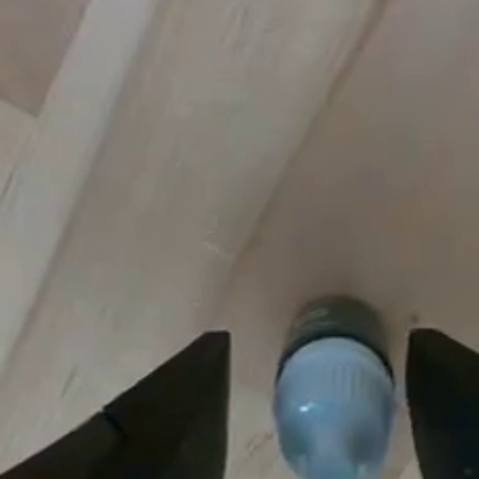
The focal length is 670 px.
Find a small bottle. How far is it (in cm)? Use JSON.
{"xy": [333, 411], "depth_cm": 9.4}
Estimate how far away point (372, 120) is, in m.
0.116
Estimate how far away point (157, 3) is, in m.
0.116
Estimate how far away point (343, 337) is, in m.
0.104
